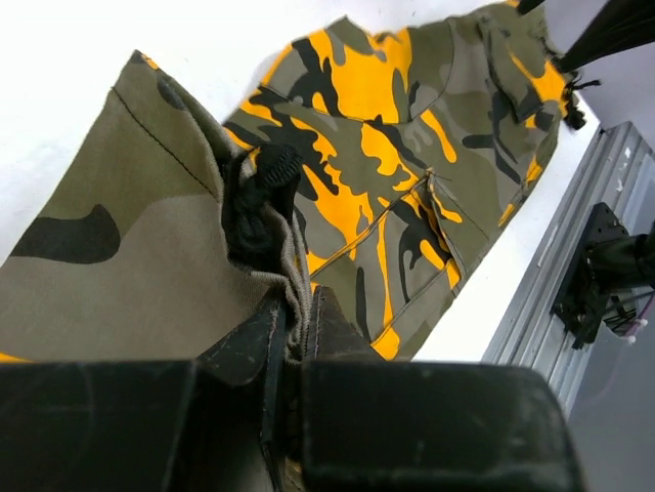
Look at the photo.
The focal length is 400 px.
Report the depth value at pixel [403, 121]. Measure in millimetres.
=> 385 millimetres, roughly.
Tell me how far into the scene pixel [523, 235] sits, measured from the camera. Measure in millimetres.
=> Close to 470 millimetres.
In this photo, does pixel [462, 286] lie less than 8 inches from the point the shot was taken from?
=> Nope
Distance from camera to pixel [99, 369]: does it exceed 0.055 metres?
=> Nope
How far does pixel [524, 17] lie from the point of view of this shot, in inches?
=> It's roughly 20.1 inches from the lens.
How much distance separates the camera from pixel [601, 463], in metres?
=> Its depth is about 0.447 metres.
